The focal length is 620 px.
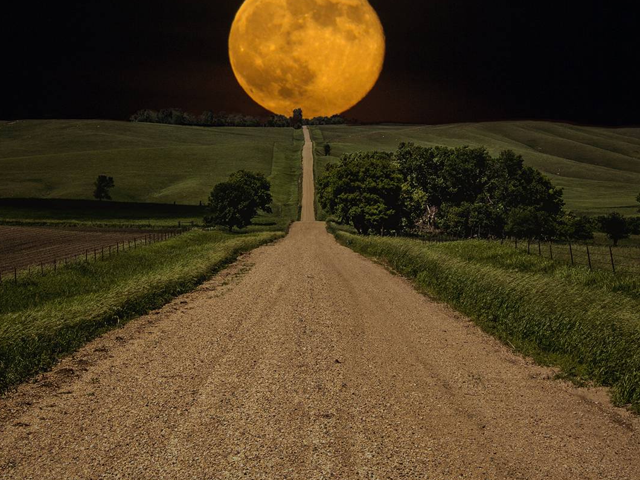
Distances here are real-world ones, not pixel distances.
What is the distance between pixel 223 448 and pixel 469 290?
15.9 m

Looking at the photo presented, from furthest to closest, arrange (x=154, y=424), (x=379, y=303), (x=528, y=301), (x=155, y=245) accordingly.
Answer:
(x=155, y=245) → (x=379, y=303) → (x=528, y=301) → (x=154, y=424)

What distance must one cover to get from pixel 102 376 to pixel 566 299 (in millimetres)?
13523

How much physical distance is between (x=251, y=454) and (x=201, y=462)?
2.69ft

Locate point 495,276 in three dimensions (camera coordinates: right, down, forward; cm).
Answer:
(674, 140, 2446)

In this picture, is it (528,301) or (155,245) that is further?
(155,245)

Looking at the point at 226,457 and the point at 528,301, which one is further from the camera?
the point at 528,301

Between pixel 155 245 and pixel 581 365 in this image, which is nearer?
pixel 581 365

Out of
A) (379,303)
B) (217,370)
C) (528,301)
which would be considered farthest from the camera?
(379,303)

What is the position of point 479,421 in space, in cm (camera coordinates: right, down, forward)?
(299, 342, 1202)

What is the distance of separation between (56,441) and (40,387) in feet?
11.6

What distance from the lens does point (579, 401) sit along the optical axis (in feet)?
44.1

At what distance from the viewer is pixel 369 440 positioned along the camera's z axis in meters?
10.9

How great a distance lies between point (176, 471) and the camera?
9.54m

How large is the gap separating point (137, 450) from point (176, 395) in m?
2.98

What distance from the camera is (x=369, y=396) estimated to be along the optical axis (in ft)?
44.1

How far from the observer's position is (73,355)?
54.6 ft

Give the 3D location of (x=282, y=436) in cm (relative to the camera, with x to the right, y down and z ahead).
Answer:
(-68, 344, 1101)

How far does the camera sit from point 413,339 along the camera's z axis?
19.0 m

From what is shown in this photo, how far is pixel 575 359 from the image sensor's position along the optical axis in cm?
1624

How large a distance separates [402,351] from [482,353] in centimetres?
215

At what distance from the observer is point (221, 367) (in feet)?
51.0

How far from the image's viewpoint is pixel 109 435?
1103 cm
